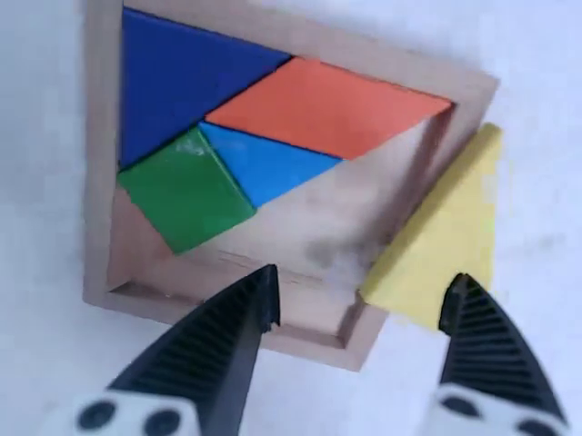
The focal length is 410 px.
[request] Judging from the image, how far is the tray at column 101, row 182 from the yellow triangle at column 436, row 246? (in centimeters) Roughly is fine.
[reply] The straight-line distance between the tray at column 101, row 182 and the yellow triangle at column 436, row 246 is 13 cm.
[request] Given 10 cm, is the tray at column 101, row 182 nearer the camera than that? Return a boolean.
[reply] false
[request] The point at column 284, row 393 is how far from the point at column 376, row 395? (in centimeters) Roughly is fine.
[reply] The vector from the point at column 376, row 395 to the point at column 284, row 393 has a length of 5 cm.
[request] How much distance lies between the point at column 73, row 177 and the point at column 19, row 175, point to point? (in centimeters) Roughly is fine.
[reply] A straight line from the point at column 73, row 177 to the point at column 19, row 175 would be 2 cm long.
